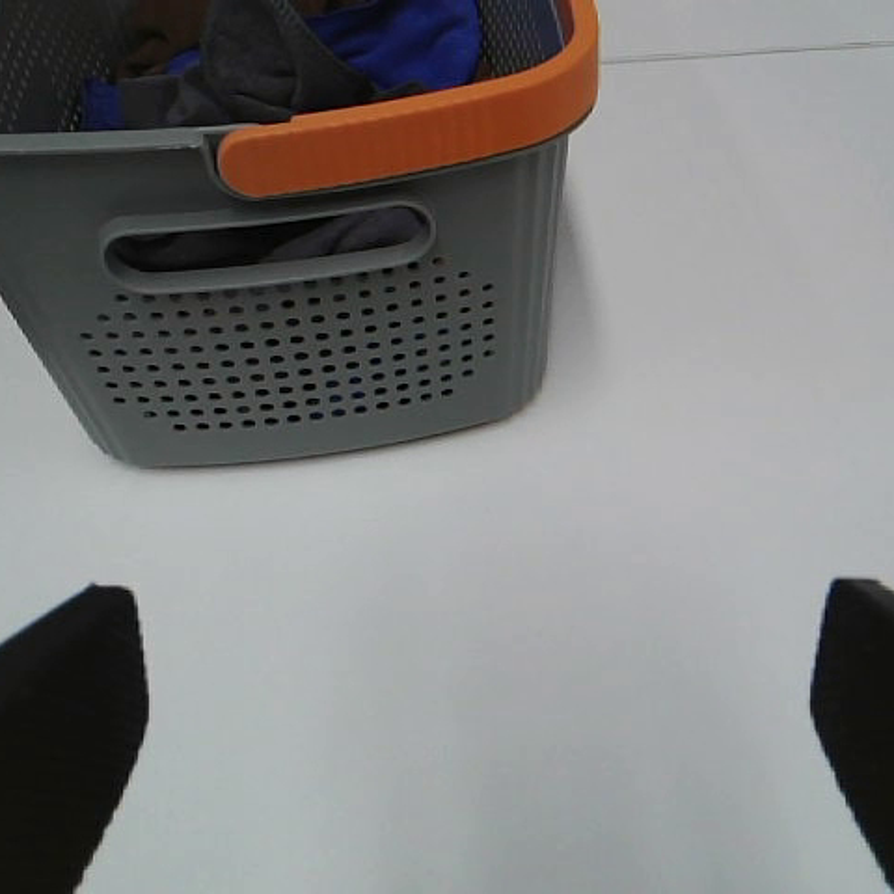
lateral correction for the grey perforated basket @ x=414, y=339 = Left
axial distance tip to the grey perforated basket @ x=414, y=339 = 28.0 centimeters
